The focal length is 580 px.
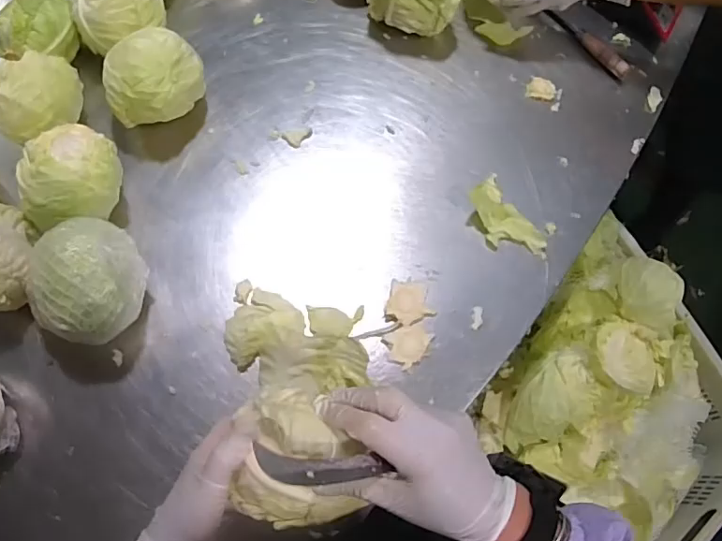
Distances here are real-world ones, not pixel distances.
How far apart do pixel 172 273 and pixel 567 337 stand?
0.578 m

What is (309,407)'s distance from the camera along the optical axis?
0.378 meters

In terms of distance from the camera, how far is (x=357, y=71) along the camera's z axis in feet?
2.391

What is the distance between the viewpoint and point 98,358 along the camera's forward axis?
583 mm

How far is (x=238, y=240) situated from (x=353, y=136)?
0.639 ft

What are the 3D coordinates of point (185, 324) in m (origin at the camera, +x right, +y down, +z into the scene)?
(-0.191, 0.061, 0.612)

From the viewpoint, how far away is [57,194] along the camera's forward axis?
1.765 feet

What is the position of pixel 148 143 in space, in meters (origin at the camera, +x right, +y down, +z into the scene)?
(-0.266, -0.160, 0.680)

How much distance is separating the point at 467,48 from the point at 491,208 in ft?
0.838

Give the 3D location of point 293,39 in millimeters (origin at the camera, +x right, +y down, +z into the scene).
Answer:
(-87, -315, 738)

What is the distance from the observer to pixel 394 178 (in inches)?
26.96

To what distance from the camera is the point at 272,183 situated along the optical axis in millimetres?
669

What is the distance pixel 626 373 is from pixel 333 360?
18.40 inches

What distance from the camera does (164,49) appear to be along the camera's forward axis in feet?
1.932

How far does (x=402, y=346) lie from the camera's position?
61.0cm

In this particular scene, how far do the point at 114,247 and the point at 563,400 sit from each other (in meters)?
0.607

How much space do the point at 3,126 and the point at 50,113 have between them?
0.067m

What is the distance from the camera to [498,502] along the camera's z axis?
0.353 meters
